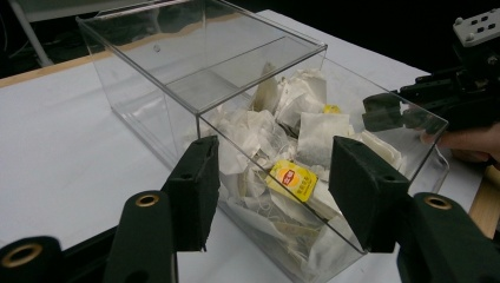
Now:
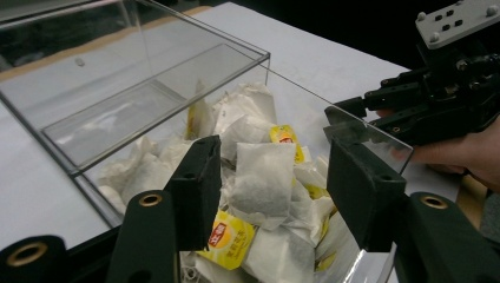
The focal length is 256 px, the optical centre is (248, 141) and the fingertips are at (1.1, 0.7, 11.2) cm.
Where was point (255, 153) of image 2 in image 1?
[315, 121]
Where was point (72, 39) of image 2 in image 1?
[155, 28]
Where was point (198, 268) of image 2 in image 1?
[273, 200]
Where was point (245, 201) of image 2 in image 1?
[308, 156]
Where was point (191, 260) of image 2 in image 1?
[265, 197]
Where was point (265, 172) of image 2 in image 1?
[324, 136]
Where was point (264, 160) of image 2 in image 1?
[323, 127]
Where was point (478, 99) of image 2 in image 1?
out of view
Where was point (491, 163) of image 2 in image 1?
out of view
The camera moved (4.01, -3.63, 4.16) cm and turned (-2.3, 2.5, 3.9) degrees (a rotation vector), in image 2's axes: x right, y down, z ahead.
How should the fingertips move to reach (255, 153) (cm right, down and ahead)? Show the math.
Match in image 1: (315, 121)
Lens distortion: small
Corrected for the turn = (315, 121) rotated by (2.3, -2.5, -3.9) degrees = (302, 107)
Shift in x = 302 − 255 = 47 px
Pixels from centre = 302 − 248 = 54 px
Depth = (focal length × move right − pixels from centre × move ahead) / shift = (256 × 4.01 − 54 × 4.16) / 47 = (1026.56 − 224.64) / 47 = 801.92 / 47 = 17.1 cm
Right of the camera = (x − centre x) × depth / focal length = (255 − 248) × 17.1 / 256 = 0.5 cm
Down from the camera = (y − centre y) × depth / focal length = (153 − 141) × 17.1 / 256 = 0.8 cm
From the fingertips = (right, down, depth) − fingertips = (0.5, 0.8, 17.1) − (1.1, 0.7, 11.2) = (-0.6, 0.1, 5.9) cm
Between the fingers? no
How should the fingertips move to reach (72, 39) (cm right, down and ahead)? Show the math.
Match in image 1: (155, 28)
Lens distortion: small
Corrected for the turn = (155, 28) rotated by (2.3, -2.5, -3.9) degrees = (132, 21)
Shift in x = 132 − 72 = 60 px
Pixels from centre = 132 − 248 = -116 px
Depth = (focal length × move right − pixels from centre × move ahead) / shift = (256 × 4.01 − (-116) × 4.16) / 60 = (1026.56 − (-482.56)) / 60 = 1509.12 / 60 = 25.2 cm
Right of the camera ≈ -17.6 cm
Down from the camera ≈ -10.1 cm
From the fingertips = (right, down, depth) − fingertips = (-17.6, -10.1, 25.2) − (1.1, 0.7, 11.2) = (-18.7, -10.8, 14.0) cm
Between the fingers? no
